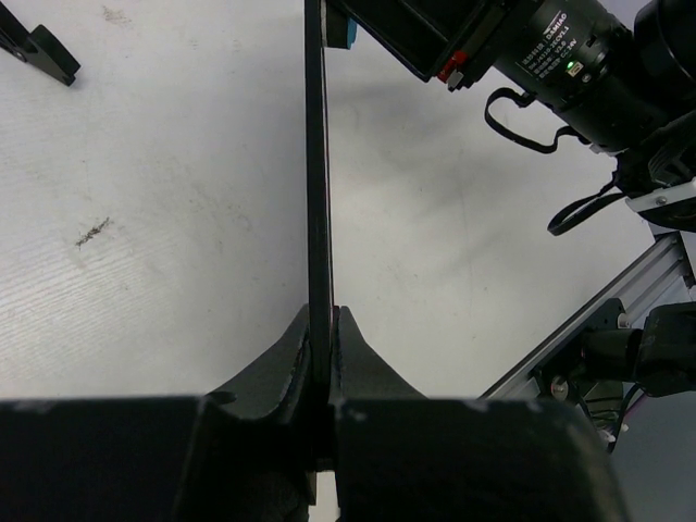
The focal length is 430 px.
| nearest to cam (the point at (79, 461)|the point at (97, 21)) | the point at (79, 461) |
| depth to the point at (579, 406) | 49.6 centimetres |
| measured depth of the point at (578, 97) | 24.5 centimetres |
